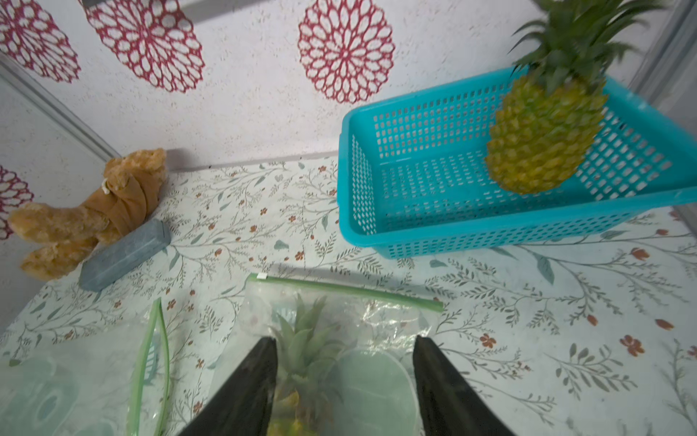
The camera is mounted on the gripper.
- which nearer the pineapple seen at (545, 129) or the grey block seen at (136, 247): the pineapple
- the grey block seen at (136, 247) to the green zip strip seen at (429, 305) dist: 0.555 m
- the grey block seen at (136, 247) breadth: 0.065 m
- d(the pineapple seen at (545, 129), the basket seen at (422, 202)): 0.177 m
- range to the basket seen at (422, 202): 0.404 m
